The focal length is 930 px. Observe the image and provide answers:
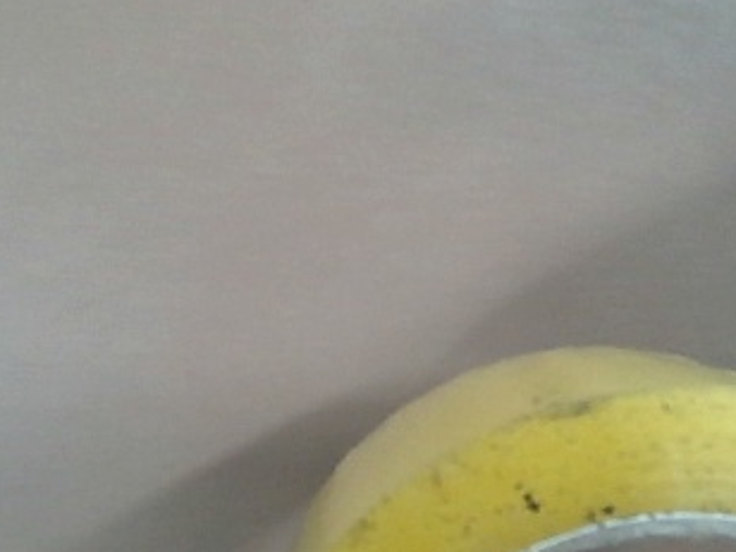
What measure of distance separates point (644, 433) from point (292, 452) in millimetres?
143

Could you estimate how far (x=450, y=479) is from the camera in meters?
0.10

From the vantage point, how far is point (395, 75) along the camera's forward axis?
0.23 meters

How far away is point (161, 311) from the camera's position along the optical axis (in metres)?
0.23

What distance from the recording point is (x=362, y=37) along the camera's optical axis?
0.23 m

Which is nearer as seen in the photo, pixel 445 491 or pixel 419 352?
pixel 445 491

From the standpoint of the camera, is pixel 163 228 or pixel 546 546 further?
pixel 163 228

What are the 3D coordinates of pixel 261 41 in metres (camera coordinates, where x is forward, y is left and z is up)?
(0.225, 0.025, 0.055)

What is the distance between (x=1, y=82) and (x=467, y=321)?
126 mm

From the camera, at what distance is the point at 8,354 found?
0.745 ft

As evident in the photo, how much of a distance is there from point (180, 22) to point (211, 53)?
0.01m

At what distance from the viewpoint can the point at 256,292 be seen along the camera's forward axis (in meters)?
0.23

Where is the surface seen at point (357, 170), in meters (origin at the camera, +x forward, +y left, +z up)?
(0.229, 0.003, 0.025)

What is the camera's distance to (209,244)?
22.8 centimetres

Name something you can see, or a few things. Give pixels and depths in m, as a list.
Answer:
- tape [655,529]: 0.101 m

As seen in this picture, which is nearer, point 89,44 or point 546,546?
point 546,546

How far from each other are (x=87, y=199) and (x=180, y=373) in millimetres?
48

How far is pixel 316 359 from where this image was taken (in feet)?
0.76
